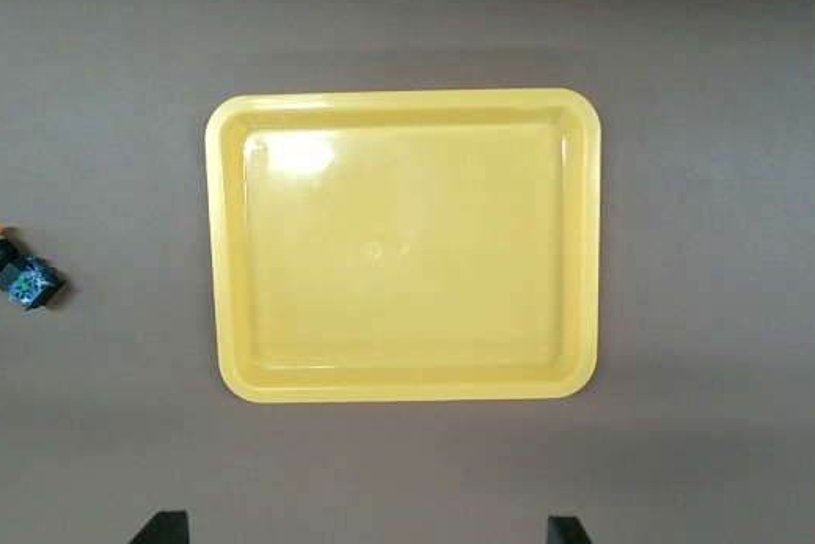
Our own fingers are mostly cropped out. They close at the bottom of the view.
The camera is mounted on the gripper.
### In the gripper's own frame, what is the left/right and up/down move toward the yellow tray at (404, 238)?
It's 0.2in right and 3.0in up.

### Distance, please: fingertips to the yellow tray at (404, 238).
About 15.9in from the yellow tray at (404, 238).

